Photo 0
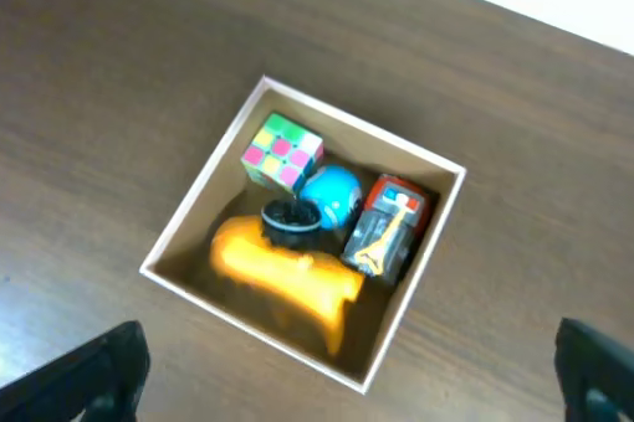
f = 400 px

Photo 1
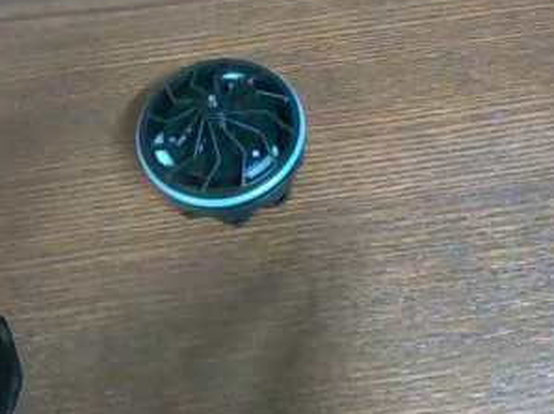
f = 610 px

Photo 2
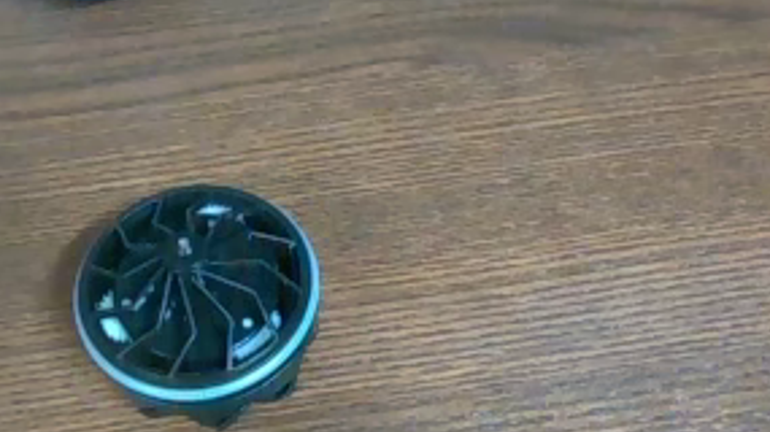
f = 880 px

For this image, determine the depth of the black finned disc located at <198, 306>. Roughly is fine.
184 mm
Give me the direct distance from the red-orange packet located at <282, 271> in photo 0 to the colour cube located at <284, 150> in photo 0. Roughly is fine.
112 mm
